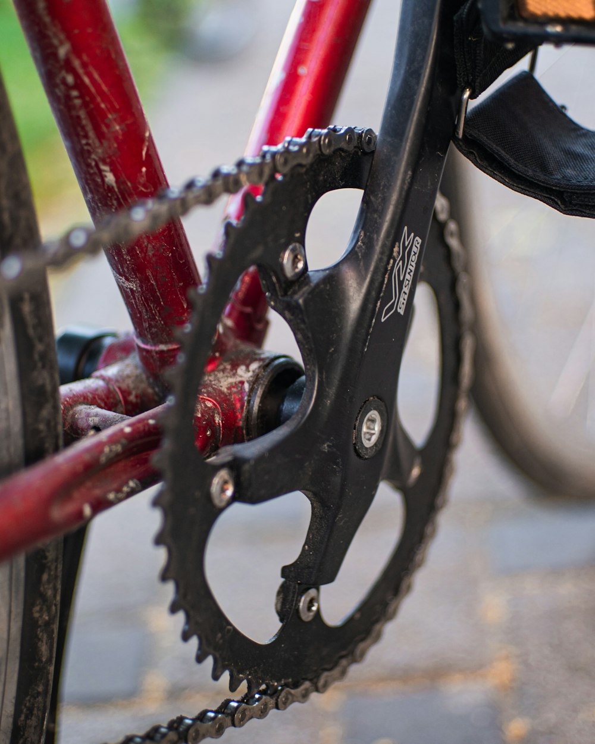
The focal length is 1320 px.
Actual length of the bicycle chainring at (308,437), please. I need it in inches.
7.6 in
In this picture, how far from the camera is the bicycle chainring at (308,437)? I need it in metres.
0.452 m
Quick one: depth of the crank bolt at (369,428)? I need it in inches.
18.7 in
